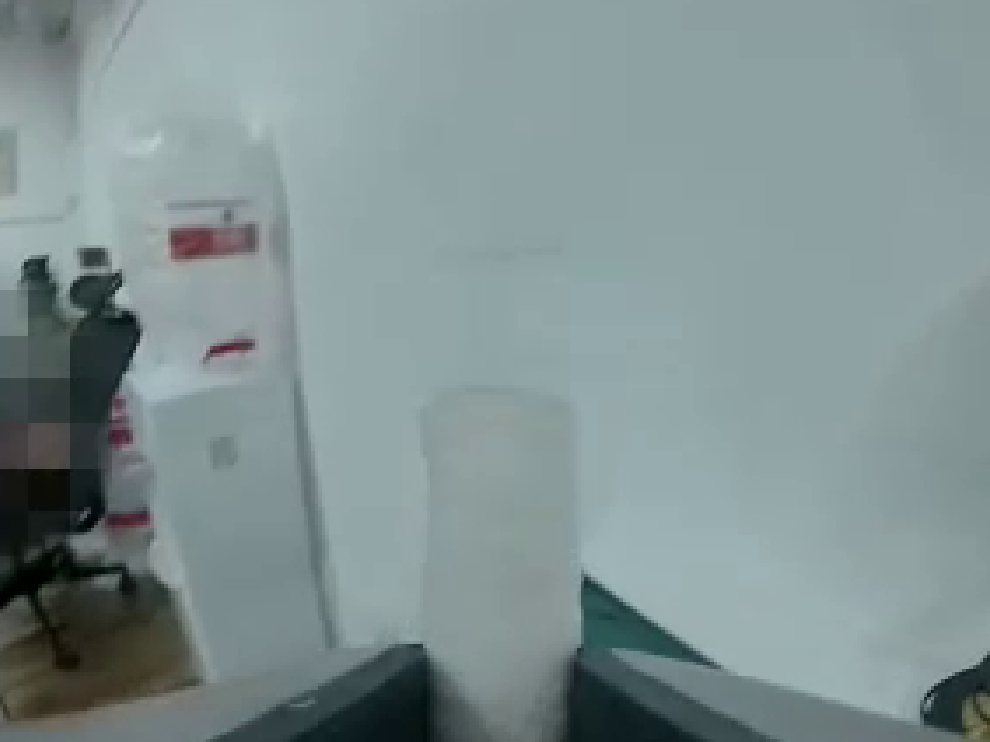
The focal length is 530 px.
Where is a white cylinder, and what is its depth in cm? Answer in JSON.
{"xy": [501, 449], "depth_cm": 11.2}
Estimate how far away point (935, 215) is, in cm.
32.5
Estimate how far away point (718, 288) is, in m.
0.46
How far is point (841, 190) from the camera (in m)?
0.37
